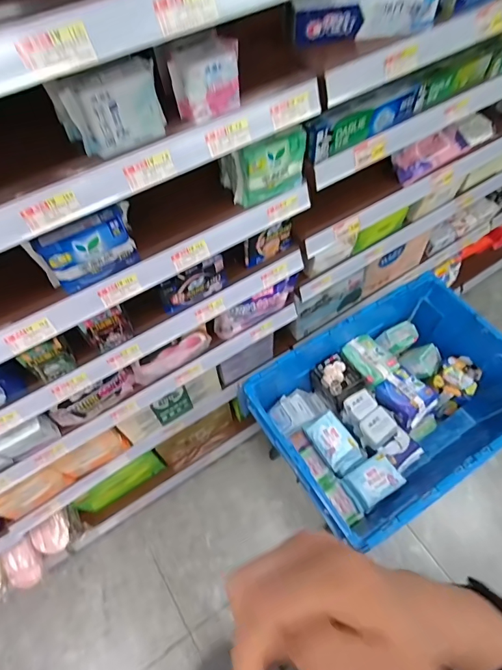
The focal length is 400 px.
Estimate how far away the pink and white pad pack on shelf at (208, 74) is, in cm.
50.9
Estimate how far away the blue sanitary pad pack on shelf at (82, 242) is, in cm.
57.5
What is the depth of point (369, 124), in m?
0.69
